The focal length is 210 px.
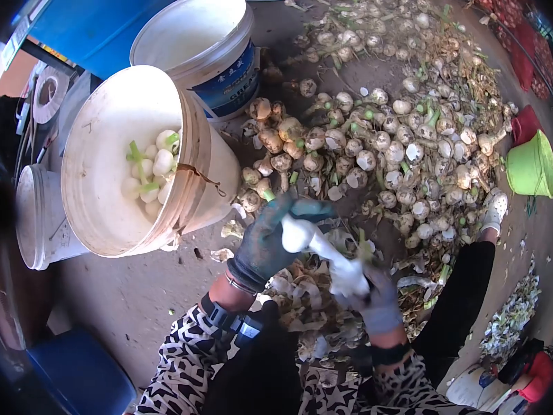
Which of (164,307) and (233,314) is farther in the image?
(164,307)

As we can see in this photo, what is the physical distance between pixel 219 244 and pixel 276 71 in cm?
52.3

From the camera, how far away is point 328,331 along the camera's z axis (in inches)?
19.56

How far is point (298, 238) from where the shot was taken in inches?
11.01

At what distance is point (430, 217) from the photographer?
1.544ft

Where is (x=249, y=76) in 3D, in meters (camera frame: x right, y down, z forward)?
(-0.067, -0.320, 0.448)

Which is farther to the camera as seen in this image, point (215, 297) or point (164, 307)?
point (164, 307)

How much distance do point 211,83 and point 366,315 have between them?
0.52 metres

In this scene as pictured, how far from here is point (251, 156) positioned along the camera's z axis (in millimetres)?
560

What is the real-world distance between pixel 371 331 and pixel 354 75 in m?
0.70

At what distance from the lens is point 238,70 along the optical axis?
0.39 m

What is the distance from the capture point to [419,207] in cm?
46.2

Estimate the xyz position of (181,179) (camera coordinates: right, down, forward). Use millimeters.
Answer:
(-109, -32, 228)

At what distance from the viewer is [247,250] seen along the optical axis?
0.28 meters

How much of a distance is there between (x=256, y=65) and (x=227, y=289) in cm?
50.0

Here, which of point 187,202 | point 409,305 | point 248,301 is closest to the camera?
point 187,202

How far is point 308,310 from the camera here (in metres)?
0.47

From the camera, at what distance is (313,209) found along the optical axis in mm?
278

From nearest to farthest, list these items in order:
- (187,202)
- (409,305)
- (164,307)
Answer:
1. (187,202)
2. (409,305)
3. (164,307)

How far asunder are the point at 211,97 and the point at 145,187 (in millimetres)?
257

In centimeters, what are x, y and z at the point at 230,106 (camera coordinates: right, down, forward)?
(-12.3, -26.6, 51.1)

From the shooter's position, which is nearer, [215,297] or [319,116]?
[215,297]

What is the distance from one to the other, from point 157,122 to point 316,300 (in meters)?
0.56
